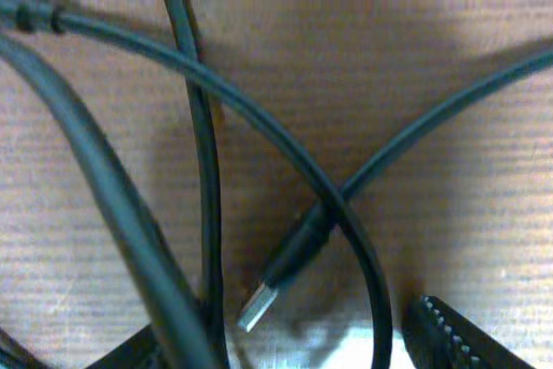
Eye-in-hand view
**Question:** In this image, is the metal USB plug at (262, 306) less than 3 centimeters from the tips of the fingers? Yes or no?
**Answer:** yes

